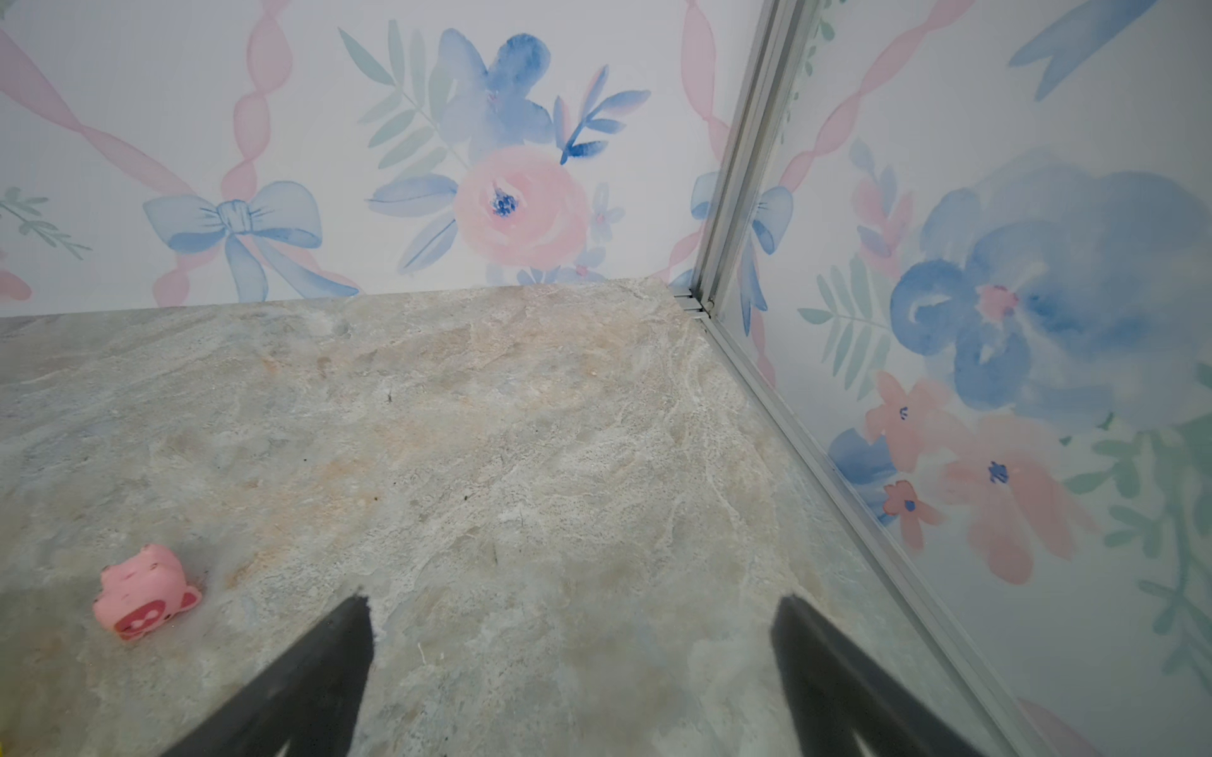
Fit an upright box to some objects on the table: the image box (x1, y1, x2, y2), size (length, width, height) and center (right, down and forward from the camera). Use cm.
- pink pig toy: [93, 544, 201, 641]; [3.9, 3.1, 3.2]; [-23.4, 10.6, 20.5] cm

